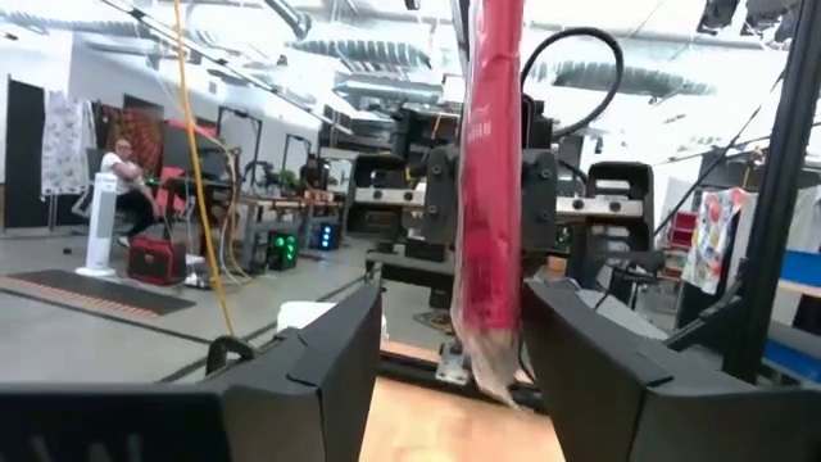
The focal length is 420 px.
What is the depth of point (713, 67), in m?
3.64
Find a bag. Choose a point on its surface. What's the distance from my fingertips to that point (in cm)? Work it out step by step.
Where the fingertips would meet: pixel (452, 307), depth ~ 11.0 cm
Bag: pixel (494, 193), depth ~ 10.1 cm
Forward = object depth - fingertip depth = 10.1 - 11.0 = -0.9 cm
Right of the fingertips ~ 0.9 cm
Down from the fingertips ~ -2.9 cm
Total distance = sqrt(forward**2 + right**2 + down**2) = sqrt((-0.9)**2 + 0.9**2 + (-2.9)**2) = 3.2 cm
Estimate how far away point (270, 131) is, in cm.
534.4
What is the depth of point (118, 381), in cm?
210.5
